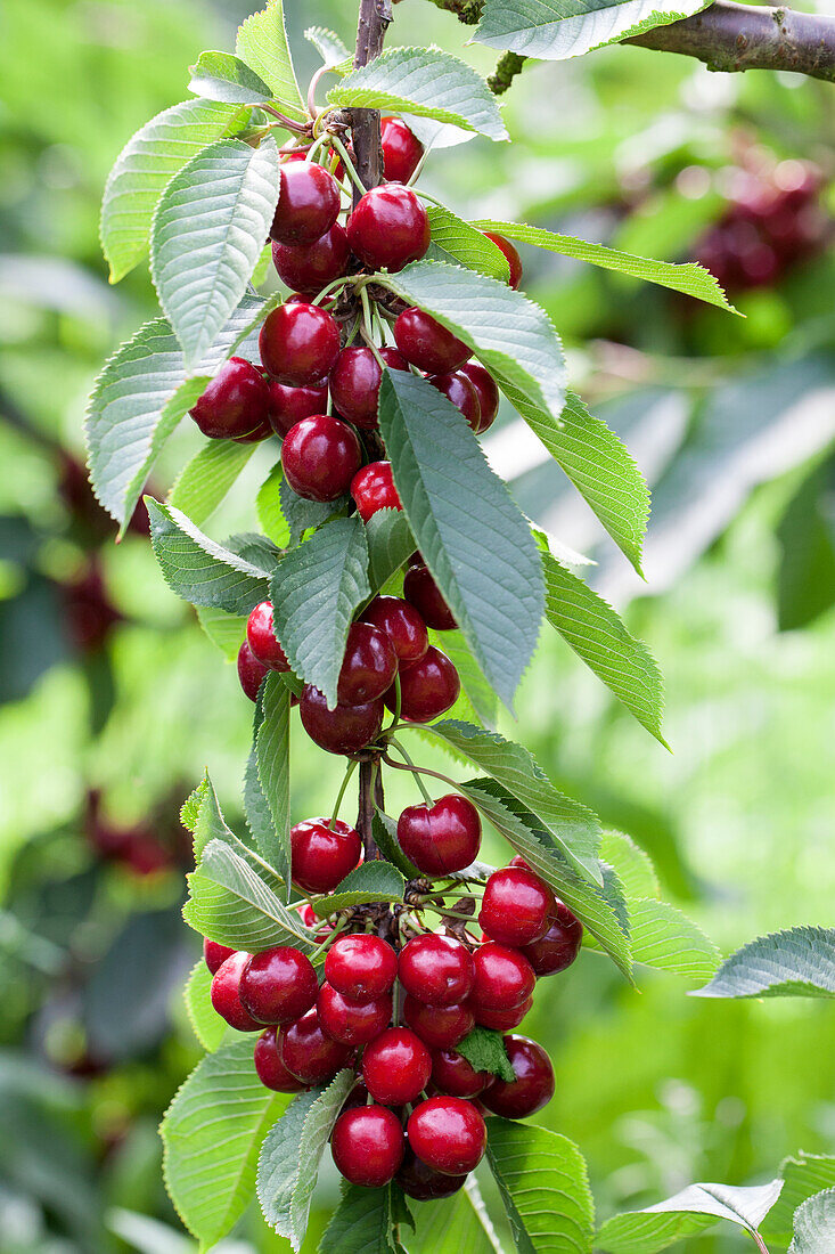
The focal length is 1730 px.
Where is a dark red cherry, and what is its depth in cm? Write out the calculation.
Pixel: (389, 227)
Opposite edges: (374, 268), (402, 186)
Size in pixels = √((402 - 374)² + (268 - 186)²) = 87 px
True size ≈ 2.5 cm
Distance from the camera = focal length × true size / size in pixels = 1730 × 2.5 / 87 = 49.7 cm
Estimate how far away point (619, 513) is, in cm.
52.7
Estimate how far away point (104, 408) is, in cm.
49.1
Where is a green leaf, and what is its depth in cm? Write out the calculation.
Pixel: (465, 527)
Opposite edges: (400, 372), (510, 705)
Size in pixels = √((510 - 400)² + (705 - 372)²) = 351 px
True size ≈ 9.7 cm
Distance from the camera = focal length × true size / size in pixels = 1730 × 9.7 / 351 = 47.8 cm
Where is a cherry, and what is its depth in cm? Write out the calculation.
Pixel: (524, 1082)
Opposite edges: (509, 1117), (535, 1042)
Size in pixels = √((535 - 509)² + (1117 - 1042)²) = 79 px
True size ≈ 2.4 cm
Distance from the camera = focal length × true size / size in pixels = 1730 × 2.4 / 79 = 52.6 cm
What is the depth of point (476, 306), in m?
0.471
